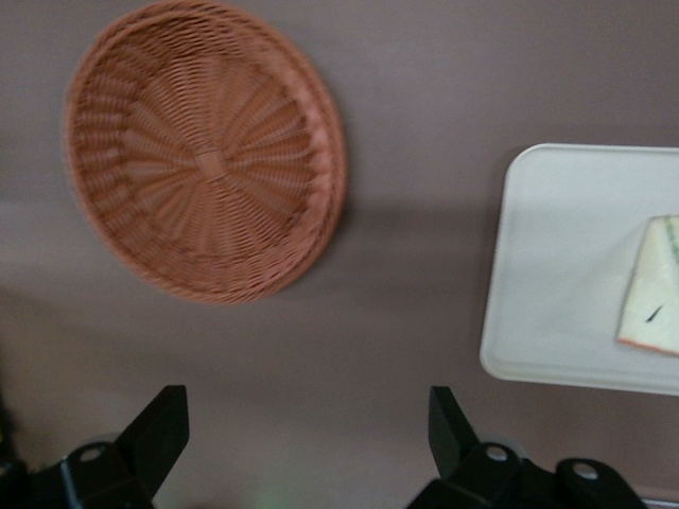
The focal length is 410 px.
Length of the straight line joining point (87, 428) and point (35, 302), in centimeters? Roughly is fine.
About 21 centimeters

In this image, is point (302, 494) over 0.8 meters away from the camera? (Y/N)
N

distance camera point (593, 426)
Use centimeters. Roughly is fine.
About 50 centimeters

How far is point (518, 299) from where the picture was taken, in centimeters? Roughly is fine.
About 46 centimeters

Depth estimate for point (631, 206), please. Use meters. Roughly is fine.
About 0.42 meters

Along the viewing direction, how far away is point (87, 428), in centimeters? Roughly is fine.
About 61 centimeters

